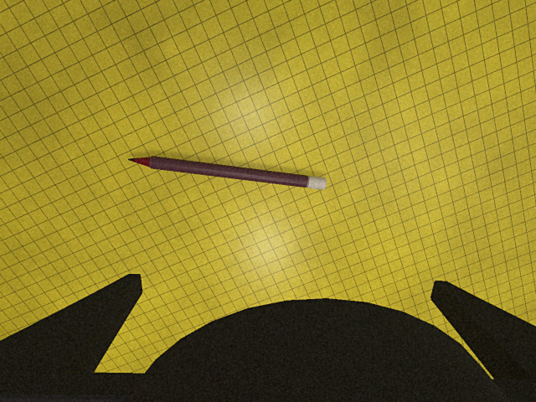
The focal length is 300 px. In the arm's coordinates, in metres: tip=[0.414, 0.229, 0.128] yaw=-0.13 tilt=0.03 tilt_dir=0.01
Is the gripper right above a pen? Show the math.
Pen: pixel (232, 172)
Spot straight below the gripper: (271, 194)
Error right in the picture ≈ -0.028 m
Error up in the picture ≈ 0.018 m
Picture right, in the arm's axes = (cos(yaw), sin(yaw)) = (cos(-0.13), sin(-0.13)) = (0.992, -0.130)
Picture up, in the arm's axes = (-sin(yaw), cos(yaw)) = (0.130, 0.992)
Move = error right × picture right + error up × picture up = -0.028 × (0.992, -0.130) + 0.018 × (0.130, 0.992) = (-0.025, 0.021) m
Target = tip + move = (0.414, 0.229) + (-0.025, 0.021) = (0.389, 0.250) m
Distance to move = √((-0.025)² + 0.021²) = 0.033 m
Lined up (within 0.02 m)? 0.033 ≥ 0.02, so no
